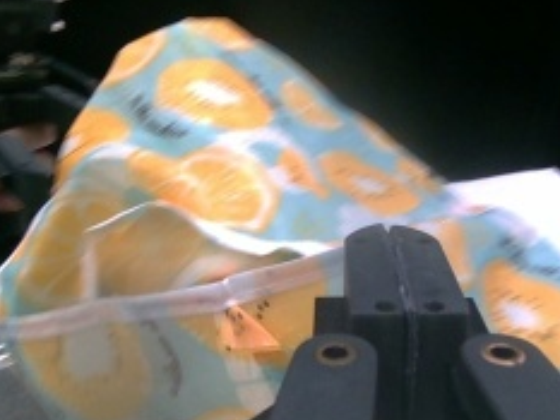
Q1. How far back from the lens is point (544, 318) (centimetres)? Leave out the unit.
A1. 17.7

Q2. What's the camera's distance to point (342, 385) (centimetres)? Leave out the unit.
A2. 6.3

Q3. What's the depth of point (191, 375) in this frame (centimetres)? Leave out the unit.
A3. 13.7

Q4. Camera distance of point (453, 337) (centimetres)? Leave out the unit.
A4. 7.8

